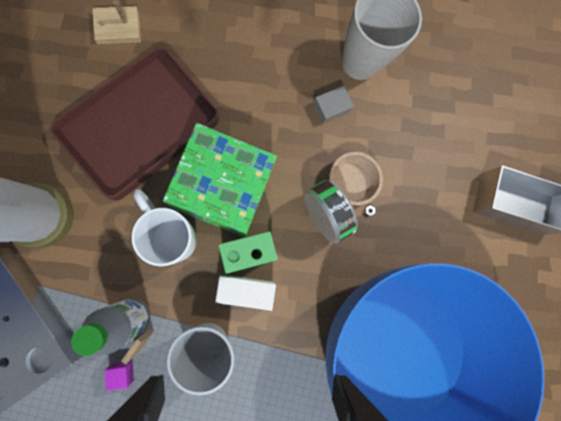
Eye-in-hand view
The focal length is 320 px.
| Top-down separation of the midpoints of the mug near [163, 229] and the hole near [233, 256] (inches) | 3.6 |
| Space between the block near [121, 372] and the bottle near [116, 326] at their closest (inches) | 1.4 |
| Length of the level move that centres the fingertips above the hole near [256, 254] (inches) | 2.2 |
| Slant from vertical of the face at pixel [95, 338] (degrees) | 89 |
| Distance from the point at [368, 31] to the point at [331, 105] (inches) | 5.1 |
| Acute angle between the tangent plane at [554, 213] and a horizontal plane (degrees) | 89 |
